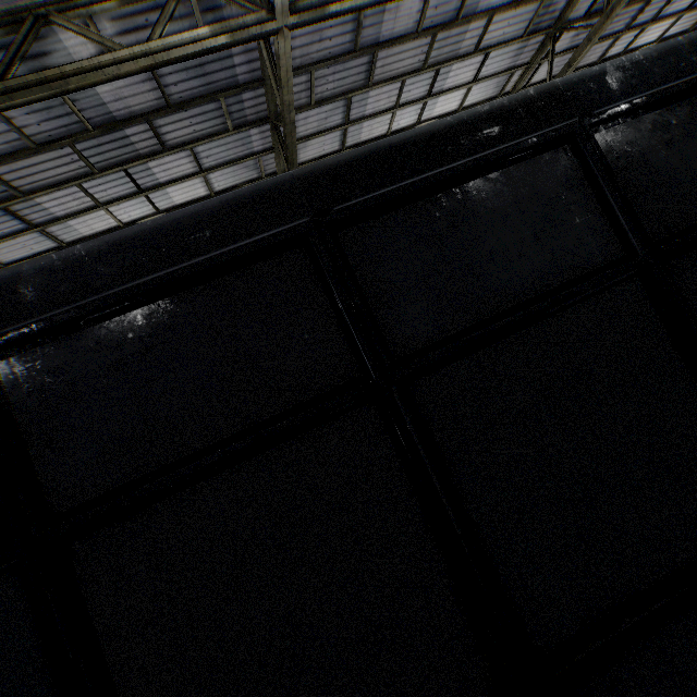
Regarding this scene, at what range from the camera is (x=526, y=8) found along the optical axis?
7895 millimetres

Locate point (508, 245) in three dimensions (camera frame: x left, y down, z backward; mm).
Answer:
(-1049, -677, -2291)

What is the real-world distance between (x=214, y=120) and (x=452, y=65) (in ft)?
19.6

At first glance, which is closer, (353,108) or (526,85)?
(353,108)

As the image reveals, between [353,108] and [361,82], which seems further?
[353,108]

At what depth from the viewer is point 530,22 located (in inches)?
328

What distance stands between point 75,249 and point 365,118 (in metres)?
9.05

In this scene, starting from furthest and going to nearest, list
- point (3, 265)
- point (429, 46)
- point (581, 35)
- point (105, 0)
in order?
point (581, 35) > point (3, 265) > point (429, 46) > point (105, 0)

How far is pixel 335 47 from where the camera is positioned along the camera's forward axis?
6781mm

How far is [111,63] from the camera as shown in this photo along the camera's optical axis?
4.41m

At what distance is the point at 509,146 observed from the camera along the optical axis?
92.1 inches

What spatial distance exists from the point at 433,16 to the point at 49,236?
31.8ft

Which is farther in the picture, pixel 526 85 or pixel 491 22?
pixel 526 85

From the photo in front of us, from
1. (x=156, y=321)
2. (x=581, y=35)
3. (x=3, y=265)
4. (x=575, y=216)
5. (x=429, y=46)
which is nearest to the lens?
(x=156, y=321)

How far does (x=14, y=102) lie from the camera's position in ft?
14.1

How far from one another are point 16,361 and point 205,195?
8619mm

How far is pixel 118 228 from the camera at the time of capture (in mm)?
8852

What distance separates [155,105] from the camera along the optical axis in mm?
6316

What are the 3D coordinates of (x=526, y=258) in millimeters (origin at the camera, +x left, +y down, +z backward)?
(-1172, -591, -2293)

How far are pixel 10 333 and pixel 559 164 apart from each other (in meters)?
3.51

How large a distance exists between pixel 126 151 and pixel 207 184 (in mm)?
1986

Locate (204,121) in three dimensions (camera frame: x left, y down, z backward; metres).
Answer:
(2.93, -4.61, -7.07)

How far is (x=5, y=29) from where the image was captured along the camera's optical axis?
14.4 ft
